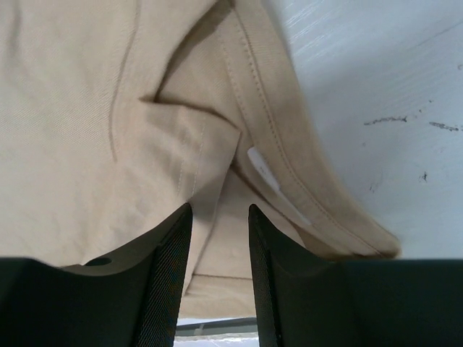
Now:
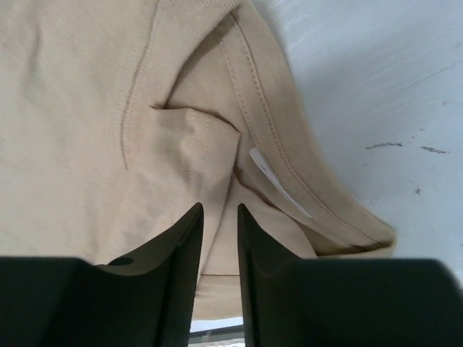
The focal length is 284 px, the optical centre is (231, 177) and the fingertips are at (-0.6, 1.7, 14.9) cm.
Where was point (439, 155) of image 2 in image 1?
[451, 133]
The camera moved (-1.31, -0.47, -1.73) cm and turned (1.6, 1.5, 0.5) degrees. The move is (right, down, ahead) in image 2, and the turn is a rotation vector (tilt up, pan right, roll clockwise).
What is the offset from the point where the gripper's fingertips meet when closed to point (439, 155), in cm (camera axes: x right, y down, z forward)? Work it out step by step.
Match in image 1: (451, 133)
Lens distortion: small
Without the rotation = (451, 133) rotated by (-1.6, -1.5, -0.5) degrees = (438, 140)
Parallax in y = 140 − 155 = -15 px
Pixels from centre = 140 − 177 = -37 px
Depth = (focal length × move down − pixels from centre × move ahead) ÷ parallax = (284 × (-0.47) − (-37) × (-1.73)) ÷ (-15) = (-133.48 − 64.01) ÷ (-15) = -197.49 ÷ (-15) = 13.2 cm
Right of the camera = (x − centre x) × depth ÷ focal length = (439 − 231) × 13.2 ÷ 284 = 9.7 cm
Down from the camera = (y − centre y) × depth ÷ focal length = (155 − 177) × 13.2 ÷ 284 = -1.0 cm
From the fingertips = (right, down, depth) − fingertips = (9.7, -1.0, 13.2) − (-0.6, 1.7, 14.9) = (10.3, -2.7, -1.7) cm
Between the fingers? no
